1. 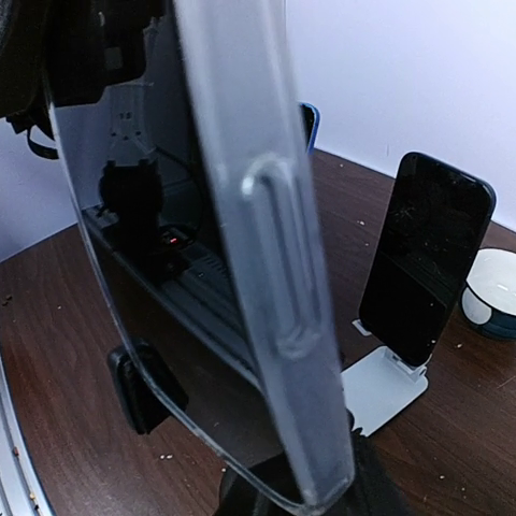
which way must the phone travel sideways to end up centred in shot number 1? Left
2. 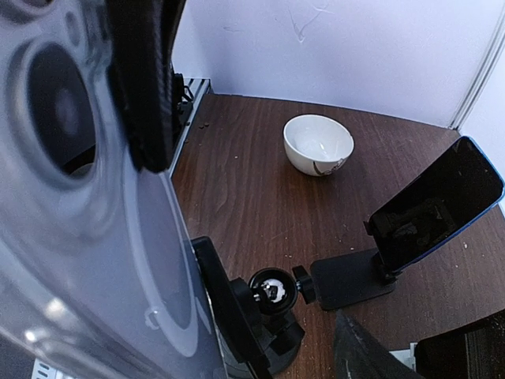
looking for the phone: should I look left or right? Right
